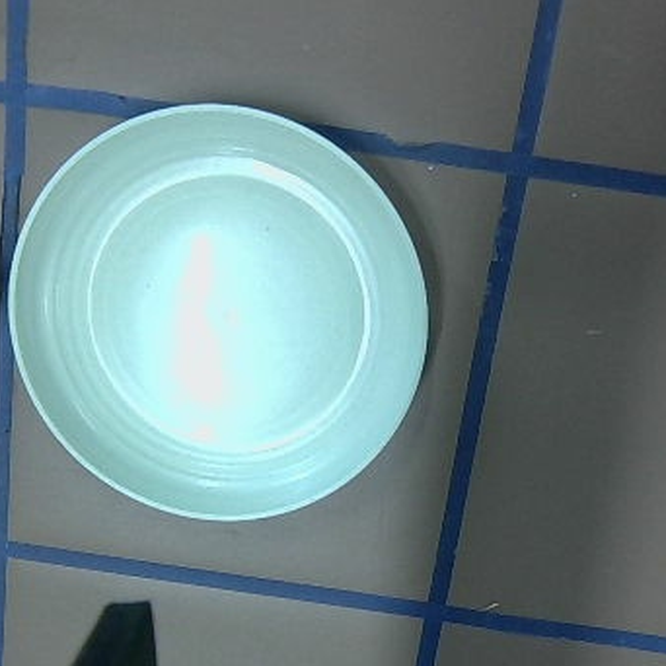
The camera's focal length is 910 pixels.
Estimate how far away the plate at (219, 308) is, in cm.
42.1
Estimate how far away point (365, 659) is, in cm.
50.2
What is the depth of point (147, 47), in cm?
42.0
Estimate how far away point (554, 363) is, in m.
0.452
